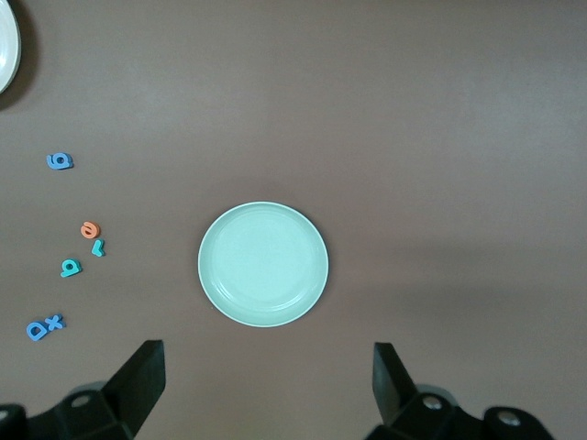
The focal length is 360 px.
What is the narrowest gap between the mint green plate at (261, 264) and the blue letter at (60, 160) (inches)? ~9 inches
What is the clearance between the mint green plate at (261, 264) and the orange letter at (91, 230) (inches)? ~7 inches
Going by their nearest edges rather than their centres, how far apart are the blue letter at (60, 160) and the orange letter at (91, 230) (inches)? ~3 inches
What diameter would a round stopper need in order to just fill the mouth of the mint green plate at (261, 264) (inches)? ~7 inches
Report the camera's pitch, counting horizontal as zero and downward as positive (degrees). ~80°
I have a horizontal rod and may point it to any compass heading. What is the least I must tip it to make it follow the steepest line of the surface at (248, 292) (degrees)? ~5°
